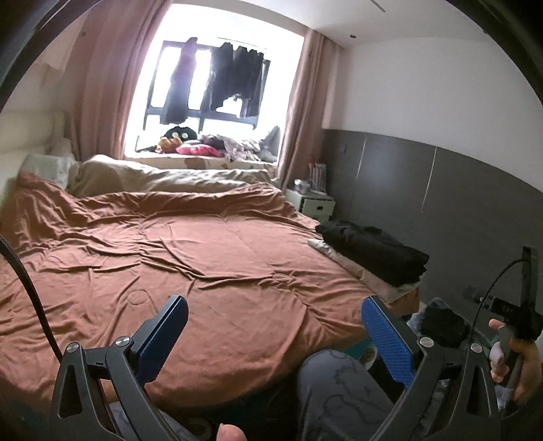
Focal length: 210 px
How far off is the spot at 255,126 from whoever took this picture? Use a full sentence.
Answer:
In this image, the depth of the spot at 255,126 is roughly 2402 millimeters.
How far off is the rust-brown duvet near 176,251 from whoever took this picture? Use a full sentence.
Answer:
In this image, the depth of the rust-brown duvet near 176,251 is roughly 627 millimeters.
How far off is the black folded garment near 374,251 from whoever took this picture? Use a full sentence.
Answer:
In this image, the depth of the black folded garment near 374,251 is roughly 598 millimeters.
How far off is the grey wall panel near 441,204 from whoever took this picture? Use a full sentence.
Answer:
In this image, the depth of the grey wall panel near 441,204 is roughly 1136 millimeters.
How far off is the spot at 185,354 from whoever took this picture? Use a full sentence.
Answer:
In this image, the depth of the spot at 185,354 is roughly 305 millimeters.
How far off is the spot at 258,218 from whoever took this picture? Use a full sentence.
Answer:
In this image, the depth of the spot at 258,218 is roughly 1043 millimeters.
